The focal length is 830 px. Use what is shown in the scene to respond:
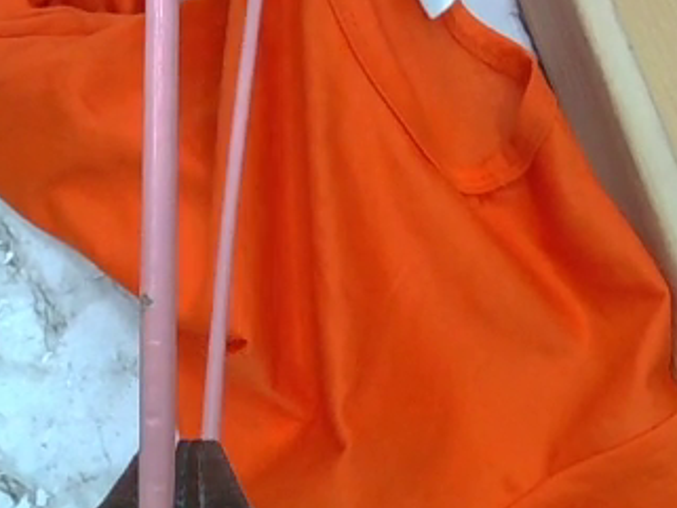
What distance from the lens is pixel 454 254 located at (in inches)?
14.10

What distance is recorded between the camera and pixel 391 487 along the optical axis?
335 millimetres

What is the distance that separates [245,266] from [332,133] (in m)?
0.07

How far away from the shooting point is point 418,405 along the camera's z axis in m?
0.35

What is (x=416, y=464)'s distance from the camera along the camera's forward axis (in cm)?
34.3

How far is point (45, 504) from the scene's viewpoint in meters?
0.36

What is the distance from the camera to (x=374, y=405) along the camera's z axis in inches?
13.34

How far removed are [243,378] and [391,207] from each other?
0.09 meters

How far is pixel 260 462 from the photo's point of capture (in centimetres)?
34.2

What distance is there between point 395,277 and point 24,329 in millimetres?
181

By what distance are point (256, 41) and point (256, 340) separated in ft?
0.41

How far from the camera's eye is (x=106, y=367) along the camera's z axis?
383mm

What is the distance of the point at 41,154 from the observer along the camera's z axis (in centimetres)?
36.5

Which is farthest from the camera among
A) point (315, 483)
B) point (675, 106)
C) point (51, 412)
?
point (675, 106)

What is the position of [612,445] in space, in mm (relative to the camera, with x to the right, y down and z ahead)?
(112, 80, 353)

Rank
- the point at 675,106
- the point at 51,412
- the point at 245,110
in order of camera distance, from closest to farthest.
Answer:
the point at 245,110
the point at 51,412
the point at 675,106

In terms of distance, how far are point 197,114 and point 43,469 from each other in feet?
0.59

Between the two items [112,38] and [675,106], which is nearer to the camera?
[112,38]

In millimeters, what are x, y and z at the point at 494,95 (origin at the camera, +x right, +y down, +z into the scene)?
(63, -65, 368)

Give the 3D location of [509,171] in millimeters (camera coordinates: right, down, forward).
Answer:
(71, -34, 372)

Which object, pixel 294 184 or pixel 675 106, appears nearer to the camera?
pixel 294 184

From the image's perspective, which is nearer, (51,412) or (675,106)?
(51,412)

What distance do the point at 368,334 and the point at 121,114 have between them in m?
0.14
